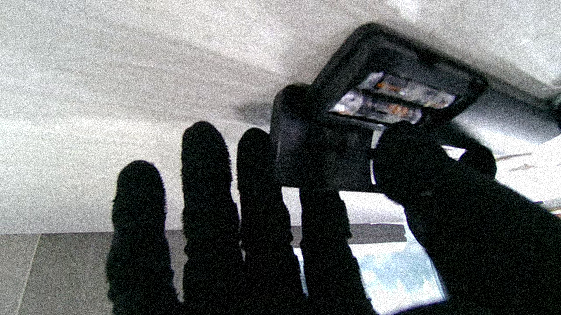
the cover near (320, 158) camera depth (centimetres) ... 8.6
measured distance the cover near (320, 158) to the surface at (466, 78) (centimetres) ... 5.9
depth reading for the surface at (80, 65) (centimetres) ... 7.1
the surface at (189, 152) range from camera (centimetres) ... 7.6
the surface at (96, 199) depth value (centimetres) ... 19.8
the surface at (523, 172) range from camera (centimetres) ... 26.0
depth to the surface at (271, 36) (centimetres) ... 6.8
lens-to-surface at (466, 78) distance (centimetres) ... 8.4
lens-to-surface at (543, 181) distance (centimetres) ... 32.6
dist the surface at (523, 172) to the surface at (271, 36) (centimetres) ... 33.8
